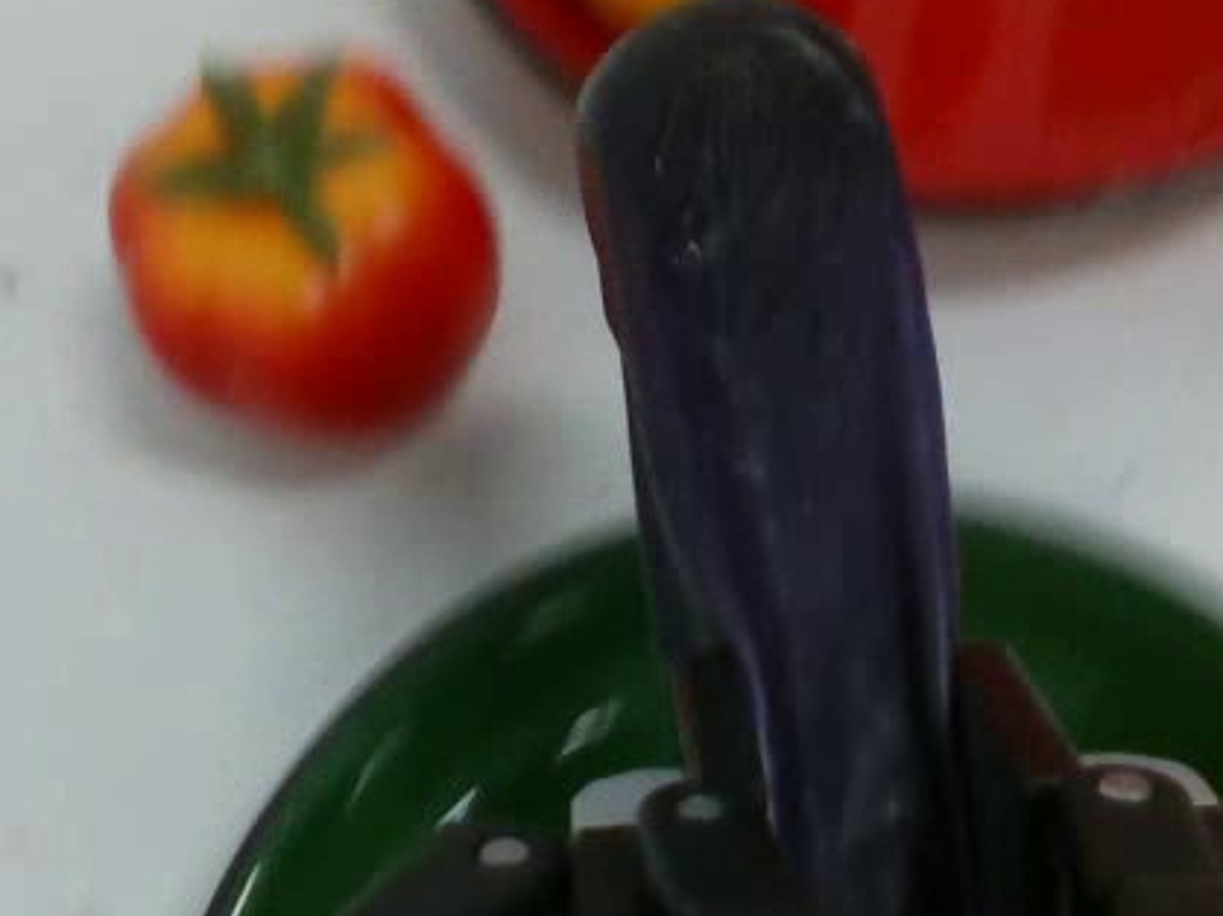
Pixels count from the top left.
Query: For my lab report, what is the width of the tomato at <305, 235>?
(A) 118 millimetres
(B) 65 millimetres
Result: (B)
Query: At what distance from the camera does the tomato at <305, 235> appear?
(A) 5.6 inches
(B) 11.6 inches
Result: (B)
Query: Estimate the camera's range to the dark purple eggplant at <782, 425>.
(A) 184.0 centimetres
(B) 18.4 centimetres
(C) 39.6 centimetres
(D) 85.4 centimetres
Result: (B)
